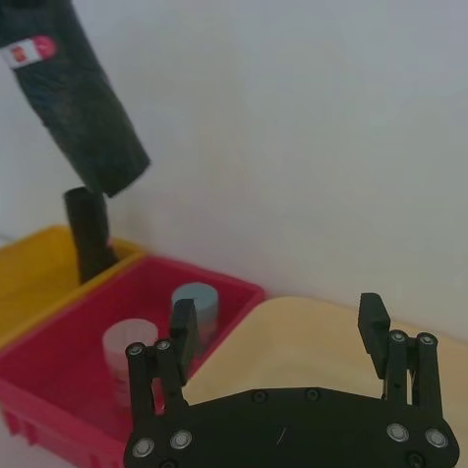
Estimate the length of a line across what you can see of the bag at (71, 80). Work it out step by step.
Real size ≈ 4.4 cm
Edge pixels: (32, 106), (99, 63)
Apparent size = sqrt((99 - 32)^2 + (106 - 63)^2) = 80 px
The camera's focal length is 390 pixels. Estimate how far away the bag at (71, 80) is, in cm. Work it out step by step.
Distance = focal length * real size / apparent size = 390 * 4.4 / 80 = 21.5 cm
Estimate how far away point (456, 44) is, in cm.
28.9
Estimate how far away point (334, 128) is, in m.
0.361
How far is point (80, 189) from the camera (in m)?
0.459
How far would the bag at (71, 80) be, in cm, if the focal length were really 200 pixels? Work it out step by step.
Distance = focal length * real size / apparent size = 200 * 4.4 / 80 = 11.0 cm
